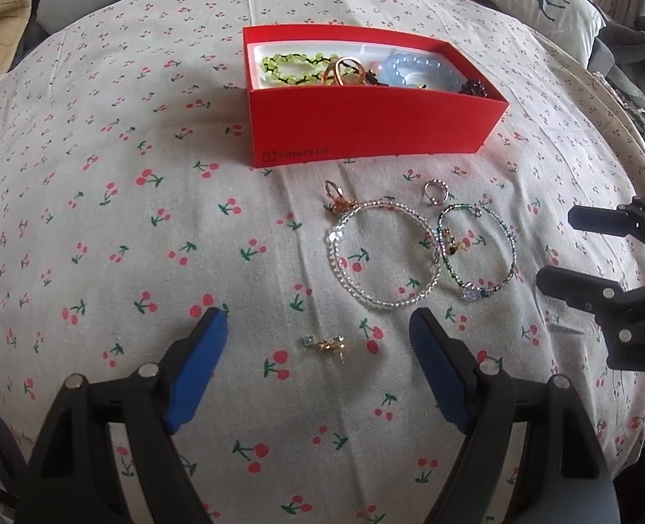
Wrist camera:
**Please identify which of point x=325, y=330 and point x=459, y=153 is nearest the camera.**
point x=325, y=330

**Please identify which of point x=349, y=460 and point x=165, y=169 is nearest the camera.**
point x=349, y=460

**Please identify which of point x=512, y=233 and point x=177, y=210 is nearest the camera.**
point x=177, y=210

